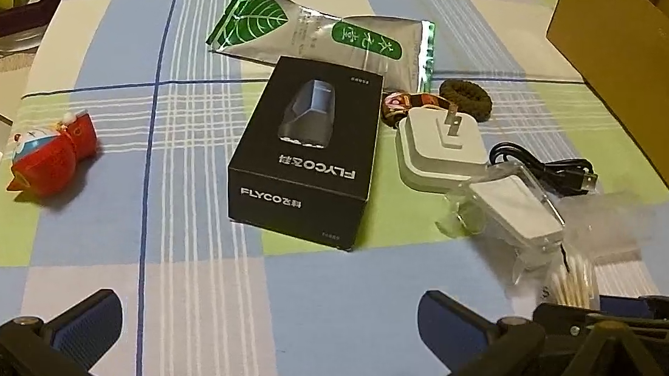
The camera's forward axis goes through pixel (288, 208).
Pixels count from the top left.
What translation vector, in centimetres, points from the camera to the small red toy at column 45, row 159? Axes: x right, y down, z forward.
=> [-14.2, -1.5, 25.9]
